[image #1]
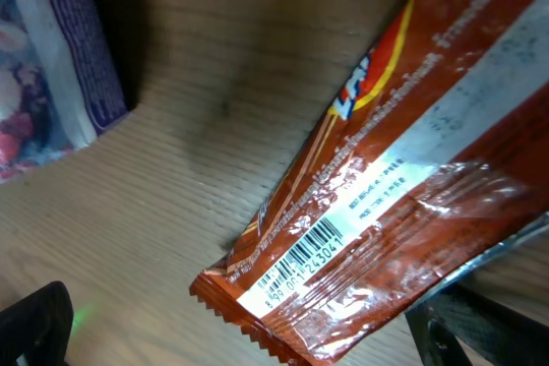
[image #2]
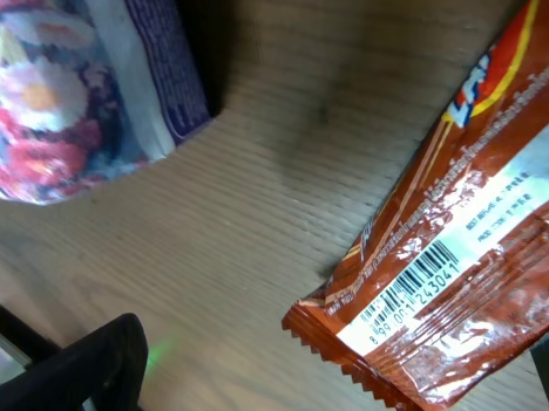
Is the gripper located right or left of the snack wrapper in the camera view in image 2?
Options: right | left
left

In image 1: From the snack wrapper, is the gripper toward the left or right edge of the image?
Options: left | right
left

